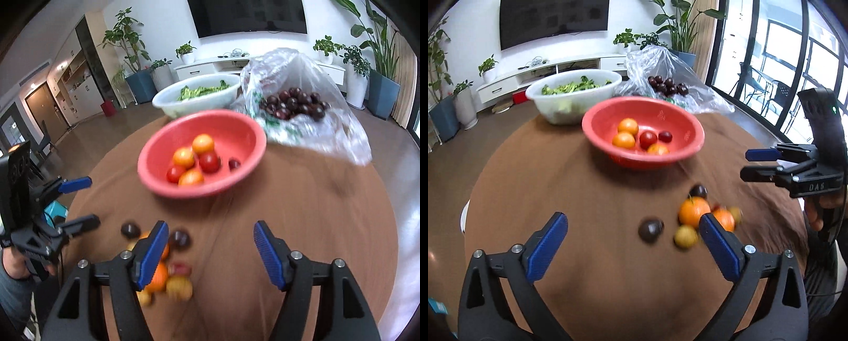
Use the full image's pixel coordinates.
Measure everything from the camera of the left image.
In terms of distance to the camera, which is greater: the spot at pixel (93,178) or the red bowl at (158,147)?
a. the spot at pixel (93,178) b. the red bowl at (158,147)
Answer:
a. the spot at pixel (93,178)
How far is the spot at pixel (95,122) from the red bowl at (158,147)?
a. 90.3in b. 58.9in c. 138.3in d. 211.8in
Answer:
c. 138.3in
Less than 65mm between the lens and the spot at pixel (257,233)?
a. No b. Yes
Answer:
a. No
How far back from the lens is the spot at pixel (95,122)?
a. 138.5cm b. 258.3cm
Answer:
b. 258.3cm
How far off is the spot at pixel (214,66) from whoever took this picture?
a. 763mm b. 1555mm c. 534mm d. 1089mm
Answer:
b. 1555mm
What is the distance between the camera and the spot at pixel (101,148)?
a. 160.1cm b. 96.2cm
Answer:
a. 160.1cm
